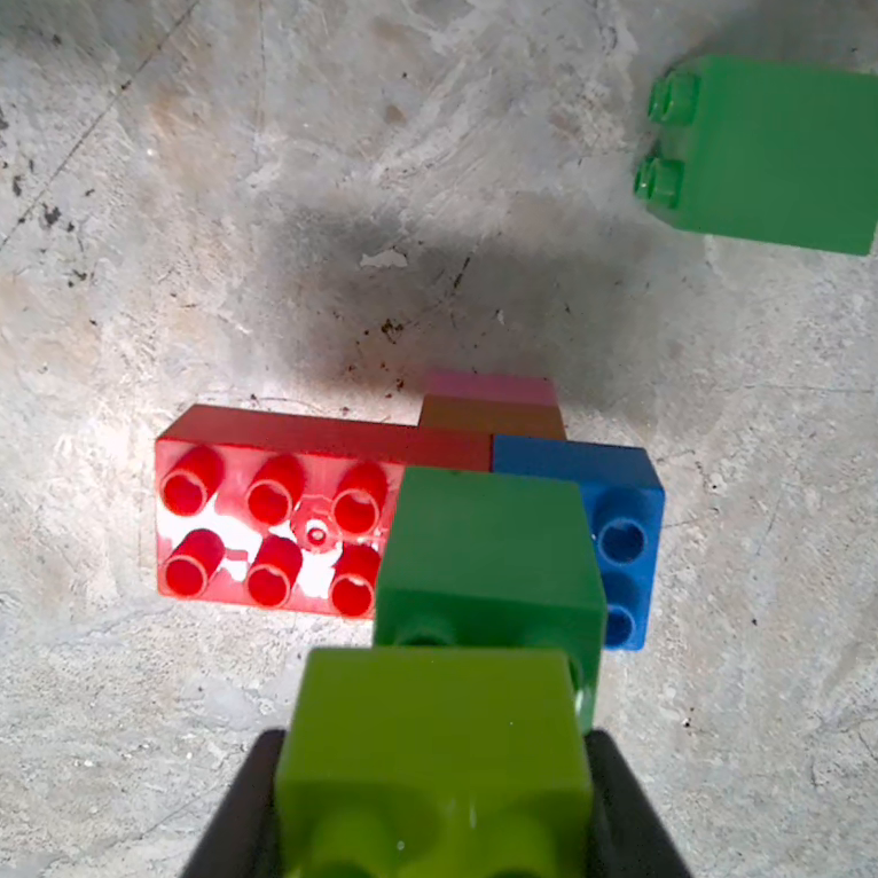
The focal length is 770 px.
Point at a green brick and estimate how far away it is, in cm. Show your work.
Position in the image: (431, 778)
Edges: (280, 838), (586, 838)
Apparent span = 586 - 280 = 306 px
Physical span ≈ 3.0 cm
Depth = focal length × physical span / apparent span = 770 × 3.0 / 306 = 7.5 cm
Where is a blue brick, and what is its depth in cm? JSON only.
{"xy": [621, 492], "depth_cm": 14.0}
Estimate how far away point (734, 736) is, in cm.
21.5
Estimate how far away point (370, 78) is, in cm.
18.4
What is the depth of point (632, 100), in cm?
18.1
